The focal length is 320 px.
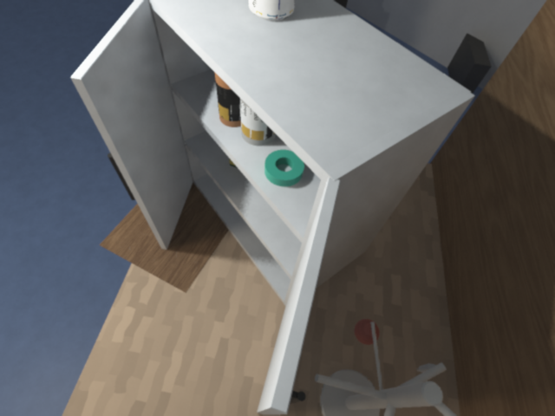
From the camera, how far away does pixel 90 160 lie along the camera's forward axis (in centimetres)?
184.5

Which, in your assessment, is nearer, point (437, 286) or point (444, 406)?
point (444, 406)

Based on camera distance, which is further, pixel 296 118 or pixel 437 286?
pixel 437 286

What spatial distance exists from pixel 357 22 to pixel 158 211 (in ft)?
1.846

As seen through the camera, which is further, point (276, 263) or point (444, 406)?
point (276, 263)

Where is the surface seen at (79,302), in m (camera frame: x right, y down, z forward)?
(-0.872, 0.418, 1.421)

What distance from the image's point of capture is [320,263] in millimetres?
303

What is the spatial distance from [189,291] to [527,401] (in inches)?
27.46

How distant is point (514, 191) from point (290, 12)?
56.2 cm

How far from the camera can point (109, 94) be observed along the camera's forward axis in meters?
0.487

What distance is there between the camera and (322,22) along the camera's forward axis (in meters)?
0.537

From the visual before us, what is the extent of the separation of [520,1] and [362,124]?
2479 millimetres

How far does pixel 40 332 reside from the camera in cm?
134.6

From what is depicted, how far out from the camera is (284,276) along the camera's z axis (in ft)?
2.698

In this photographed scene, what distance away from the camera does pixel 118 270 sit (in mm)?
1511

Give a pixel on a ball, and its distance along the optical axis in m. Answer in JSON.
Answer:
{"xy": [365, 331], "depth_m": 0.549}

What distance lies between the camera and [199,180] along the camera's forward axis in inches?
37.97

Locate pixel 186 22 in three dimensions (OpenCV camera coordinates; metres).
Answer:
(-0.144, -0.291, 0.507)
